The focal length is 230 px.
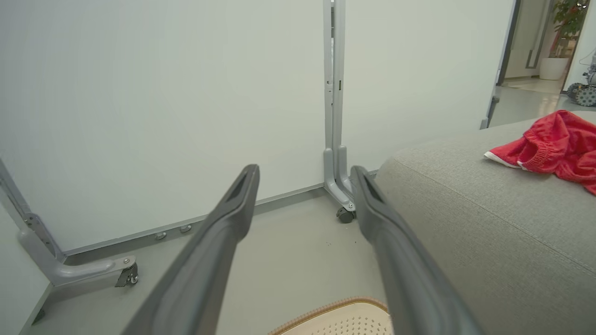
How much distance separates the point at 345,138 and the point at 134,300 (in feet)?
2.85

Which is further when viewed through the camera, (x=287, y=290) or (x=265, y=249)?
(x=265, y=249)

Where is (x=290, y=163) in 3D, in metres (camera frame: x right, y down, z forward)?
(-0.025, 0.010, 0.875)

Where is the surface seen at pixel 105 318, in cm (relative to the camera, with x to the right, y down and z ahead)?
(-50.1, 41.3, 56.1)

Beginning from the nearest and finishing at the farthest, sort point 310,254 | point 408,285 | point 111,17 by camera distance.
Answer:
point 408,285
point 111,17
point 310,254

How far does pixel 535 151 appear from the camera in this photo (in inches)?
16.23

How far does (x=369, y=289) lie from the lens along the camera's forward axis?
608 millimetres

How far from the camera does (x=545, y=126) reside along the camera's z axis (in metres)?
0.41

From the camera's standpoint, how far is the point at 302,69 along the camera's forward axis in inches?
30.03

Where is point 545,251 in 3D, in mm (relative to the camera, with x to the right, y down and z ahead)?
(362, 134, 309)

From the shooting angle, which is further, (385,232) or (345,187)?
(345,187)

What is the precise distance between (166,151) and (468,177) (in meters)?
0.78

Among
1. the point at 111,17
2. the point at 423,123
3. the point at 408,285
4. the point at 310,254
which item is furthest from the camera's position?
the point at 423,123

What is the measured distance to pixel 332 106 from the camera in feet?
2.81

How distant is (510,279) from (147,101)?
2.863ft

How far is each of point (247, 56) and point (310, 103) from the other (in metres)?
0.26

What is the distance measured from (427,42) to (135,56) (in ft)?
3.38

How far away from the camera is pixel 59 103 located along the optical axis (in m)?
0.54

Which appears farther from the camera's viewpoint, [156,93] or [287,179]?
[287,179]

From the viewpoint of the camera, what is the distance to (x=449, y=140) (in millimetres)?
618

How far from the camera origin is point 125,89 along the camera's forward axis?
588 millimetres

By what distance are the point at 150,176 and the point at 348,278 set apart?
0.67 m

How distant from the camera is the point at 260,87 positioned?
28.70 inches
